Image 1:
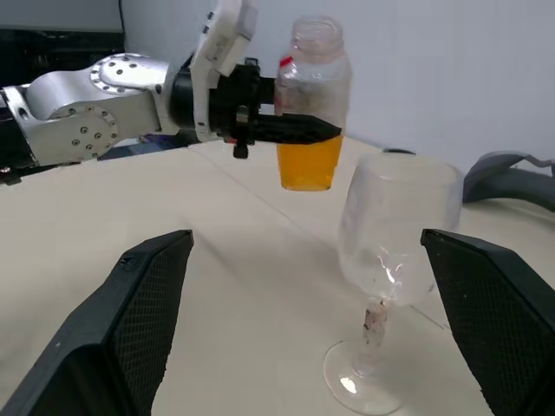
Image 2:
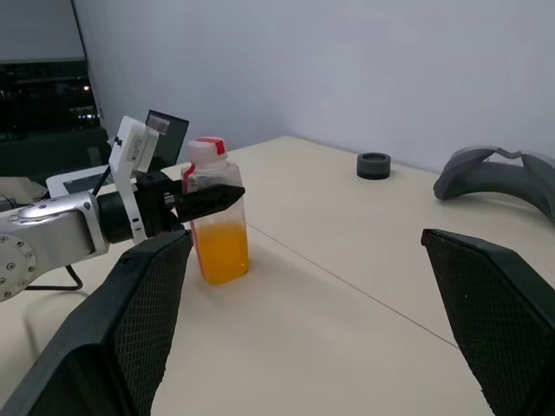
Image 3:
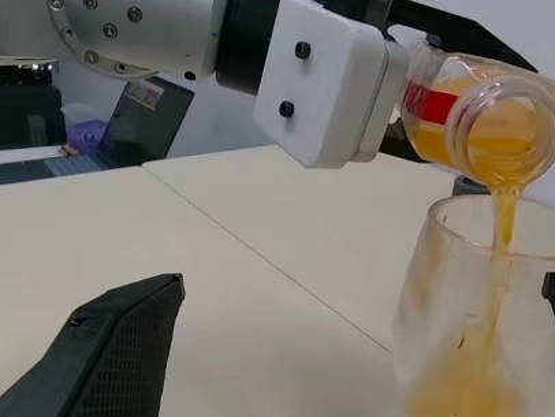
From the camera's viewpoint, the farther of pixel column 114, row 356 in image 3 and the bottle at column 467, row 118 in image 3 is the bottle at column 467, row 118 in image 3.
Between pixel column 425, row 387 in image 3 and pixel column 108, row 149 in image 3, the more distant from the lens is pixel column 108, row 149 in image 3.
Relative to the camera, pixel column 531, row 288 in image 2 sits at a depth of 6.5 cm.
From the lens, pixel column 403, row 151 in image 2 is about 70.0 cm away.
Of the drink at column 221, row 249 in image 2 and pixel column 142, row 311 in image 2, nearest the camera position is pixel column 142, row 311 in image 2.
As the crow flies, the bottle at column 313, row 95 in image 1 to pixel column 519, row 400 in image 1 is 23.1 cm.
